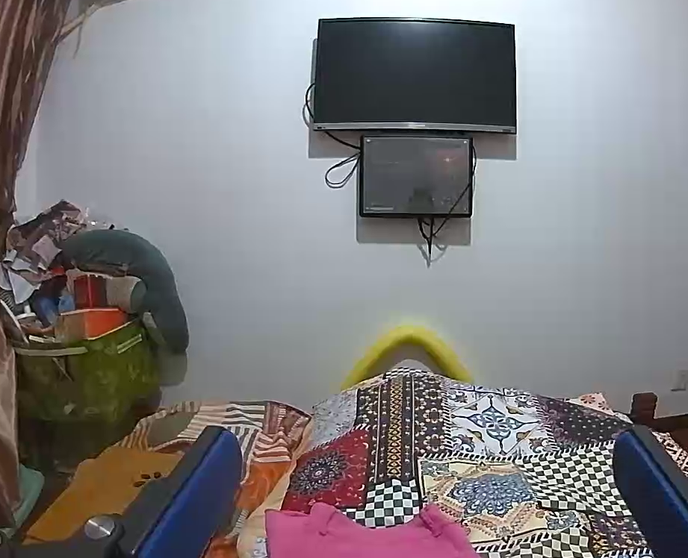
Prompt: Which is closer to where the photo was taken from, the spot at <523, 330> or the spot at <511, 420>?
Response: spot at <511, 420>

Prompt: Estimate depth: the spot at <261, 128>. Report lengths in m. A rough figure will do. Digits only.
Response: 1.7

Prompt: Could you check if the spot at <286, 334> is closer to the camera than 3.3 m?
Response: yes

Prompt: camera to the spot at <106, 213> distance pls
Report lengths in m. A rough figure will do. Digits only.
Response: 1.7

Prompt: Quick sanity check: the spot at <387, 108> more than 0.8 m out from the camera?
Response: yes

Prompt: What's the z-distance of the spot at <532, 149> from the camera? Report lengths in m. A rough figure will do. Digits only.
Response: 1.6

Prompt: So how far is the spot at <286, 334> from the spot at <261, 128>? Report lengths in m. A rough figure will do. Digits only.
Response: 0.8

